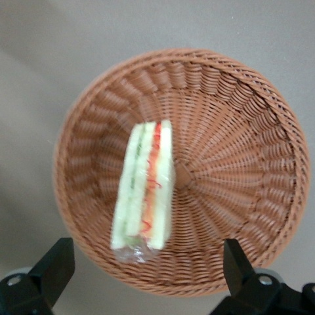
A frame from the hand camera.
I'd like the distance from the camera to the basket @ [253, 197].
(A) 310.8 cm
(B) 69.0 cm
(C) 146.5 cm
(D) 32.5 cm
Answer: (D)
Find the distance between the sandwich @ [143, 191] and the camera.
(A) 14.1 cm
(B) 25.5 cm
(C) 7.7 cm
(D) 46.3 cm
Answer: (B)
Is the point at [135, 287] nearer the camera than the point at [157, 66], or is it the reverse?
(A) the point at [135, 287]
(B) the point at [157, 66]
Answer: (B)
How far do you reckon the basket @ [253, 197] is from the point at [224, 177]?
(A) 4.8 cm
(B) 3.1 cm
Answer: (A)
